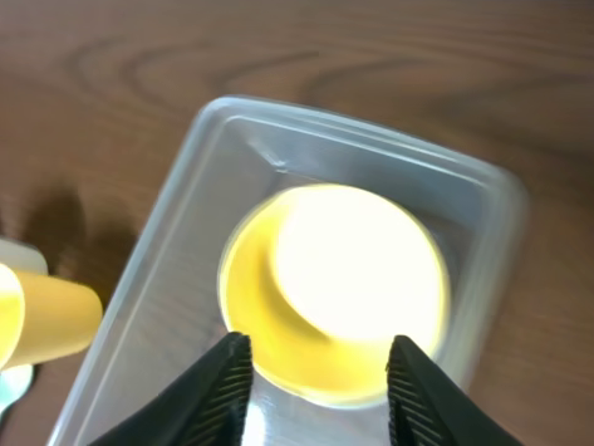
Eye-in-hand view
Work out how far the gripper fingertips are from the spoon at (13, 382). A rough figure will do.
Roughly 38 cm

Relative to the hand, does the container at (264, 146) fall on the left or right?
Left

Tell me whether the jaws would still fall short of the container at (264, 146) once pushed 11 cm along their axis.
Yes

